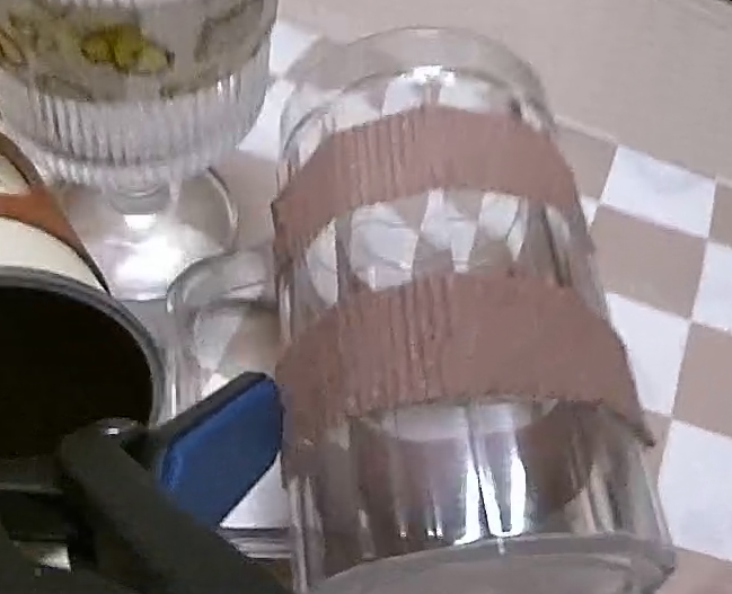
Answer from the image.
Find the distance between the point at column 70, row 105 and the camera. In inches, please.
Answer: 6.5 in, roughly.
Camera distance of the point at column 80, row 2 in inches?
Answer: 5.8 in.
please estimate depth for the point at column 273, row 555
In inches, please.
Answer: Close to 7.4 in.
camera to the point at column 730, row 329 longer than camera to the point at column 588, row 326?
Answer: yes
